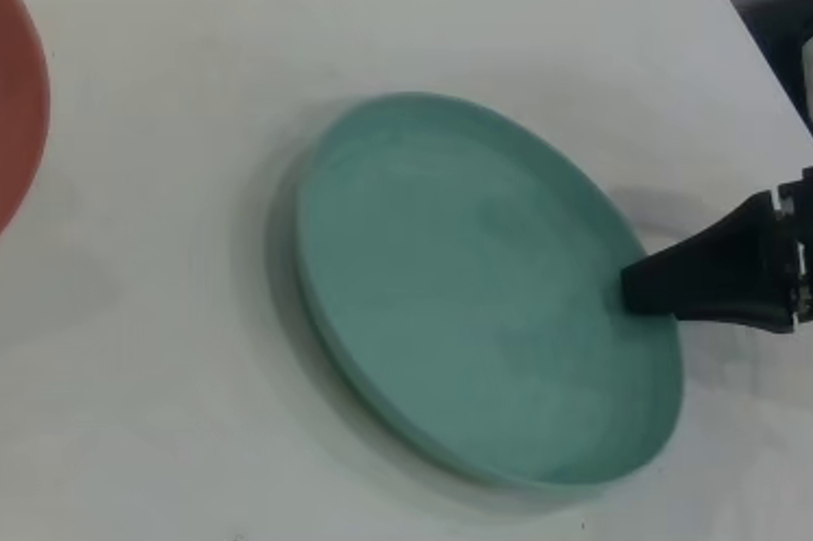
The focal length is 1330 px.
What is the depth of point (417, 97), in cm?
59.5
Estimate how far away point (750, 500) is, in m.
0.615
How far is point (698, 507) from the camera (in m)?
0.593
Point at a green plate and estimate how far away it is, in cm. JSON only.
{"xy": [460, 254], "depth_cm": 58.3}
